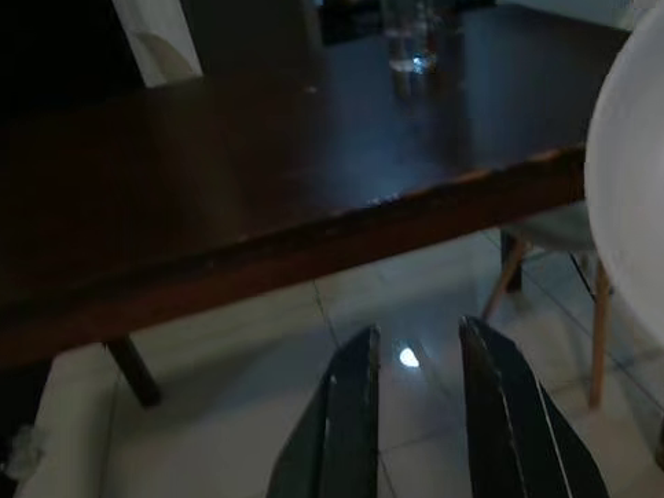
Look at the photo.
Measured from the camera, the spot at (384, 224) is 18.0 inches away.
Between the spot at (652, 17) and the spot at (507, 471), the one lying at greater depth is the spot at (652, 17).
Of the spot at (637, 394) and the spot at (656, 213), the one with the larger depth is the spot at (637, 394).
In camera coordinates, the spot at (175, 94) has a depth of 37.1 inches.
